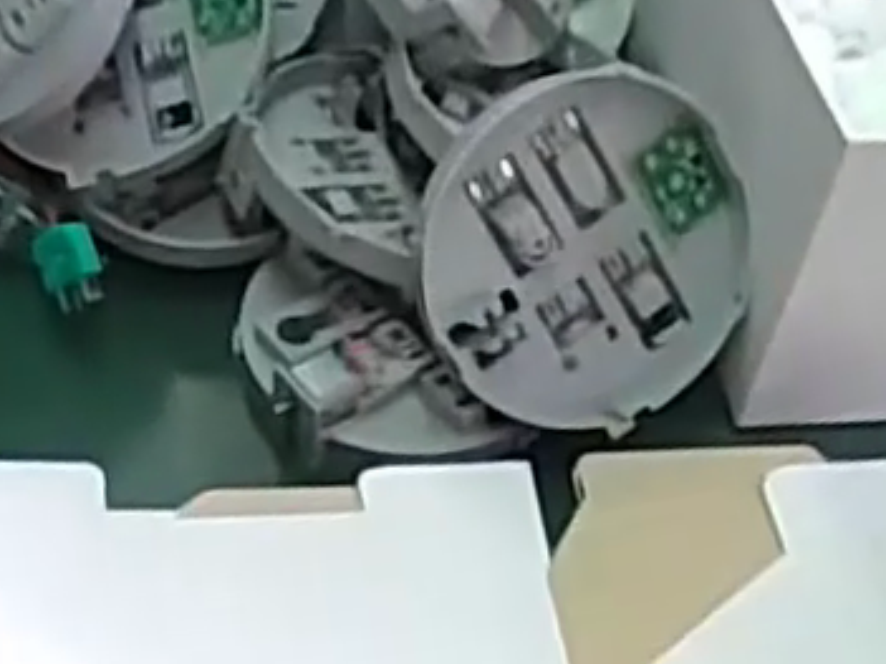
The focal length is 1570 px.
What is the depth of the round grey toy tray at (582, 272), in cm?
47.4
